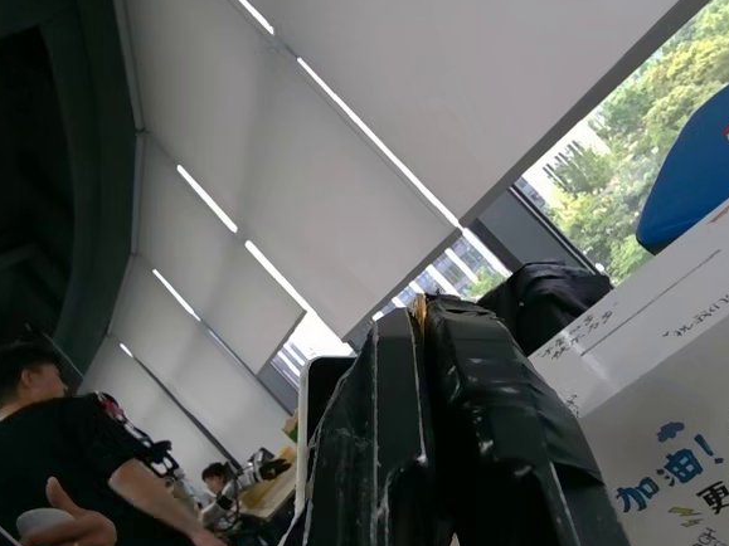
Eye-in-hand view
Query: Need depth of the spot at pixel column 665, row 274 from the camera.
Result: About 26.2cm.
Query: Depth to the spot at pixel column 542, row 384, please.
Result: About 6.9cm.
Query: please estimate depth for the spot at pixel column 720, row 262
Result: About 22.5cm.
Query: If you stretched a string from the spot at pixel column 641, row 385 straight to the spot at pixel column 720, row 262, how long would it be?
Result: About 7.3cm.
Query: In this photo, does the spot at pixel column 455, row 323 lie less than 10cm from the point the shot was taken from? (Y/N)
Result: Y.
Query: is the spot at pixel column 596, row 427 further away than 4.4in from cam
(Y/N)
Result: Y.
